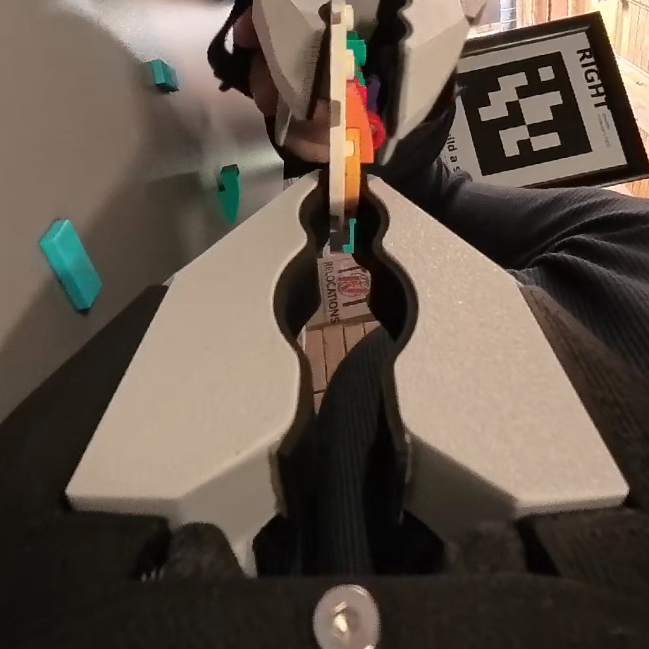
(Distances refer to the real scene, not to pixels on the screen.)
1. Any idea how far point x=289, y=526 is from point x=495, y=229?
The distance separating point x=289, y=526 and point x=495, y=229 is roughly 27.6 cm.
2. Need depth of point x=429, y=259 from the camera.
Point x=429, y=259 lies at roughly 10.1 cm from the camera.
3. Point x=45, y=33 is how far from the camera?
Measured from the camera, point x=45, y=33 is 11.5 cm away.
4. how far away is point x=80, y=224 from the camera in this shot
Relative to the camera, point x=80, y=224 sits at a depth of 12.1 cm.
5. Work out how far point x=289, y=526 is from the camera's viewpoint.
Relative to the camera, point x=289, y=526 sits at a depth of 25.3 cm.
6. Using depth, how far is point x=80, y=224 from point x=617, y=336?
The direct distance between point x=80, y=224 and point x=617, y=336 works out to 28.6 cm.
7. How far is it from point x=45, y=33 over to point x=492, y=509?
The estimated distance from point x=492, y=509 to point x=45, y=33 is 12.3 cm.
